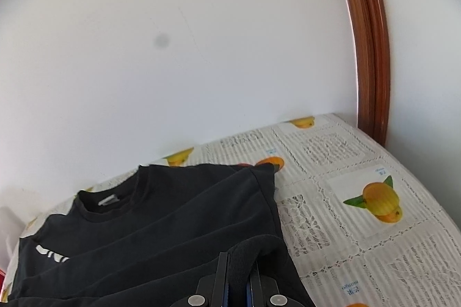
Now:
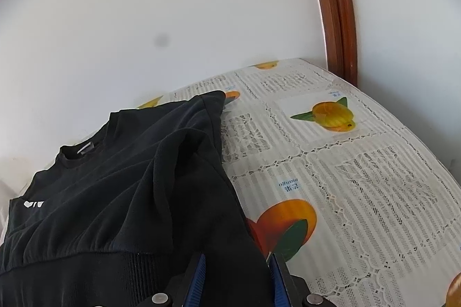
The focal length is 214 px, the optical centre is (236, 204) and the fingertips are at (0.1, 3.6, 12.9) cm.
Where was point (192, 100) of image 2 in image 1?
[240, 172]
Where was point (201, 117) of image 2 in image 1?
[261, 206]
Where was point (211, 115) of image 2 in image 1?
[268, 200]
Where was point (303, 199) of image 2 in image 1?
[364, 302]
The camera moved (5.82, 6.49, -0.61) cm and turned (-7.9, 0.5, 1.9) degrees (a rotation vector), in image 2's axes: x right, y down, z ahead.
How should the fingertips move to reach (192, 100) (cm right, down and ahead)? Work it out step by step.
Same point in image 1: (240, 172)
Lens distortion: too large to triangulate
Depth by eye ≈ 24.7 cm
Right of the camera ≈ -5.7 cm
Down from the camera ≈ -13.4 cm
Offset = (right, down, depth) − fingertips = (-5.7, -13.4, 24.7) − (0.1, 3.6, 12.9) = (-5.8, -17.0, 11.8) cm
Between the fingers? no
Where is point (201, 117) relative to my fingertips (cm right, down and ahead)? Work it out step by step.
Same point in image 1: (261, 206)
Lens distortion: too large to triangulate
Depth by eye ≈ 21.4 cm
Right of the camera ≈ -3.7 cm
Down from the camera ≈ -9.3 cm
Offset = (right, down, depth) − fingertips = (-3.7, -9.3, 21.4) − (0.1, 3.6, 12.9) = (-3.8, -12.9, 8.5) cm
Between the fingers? no
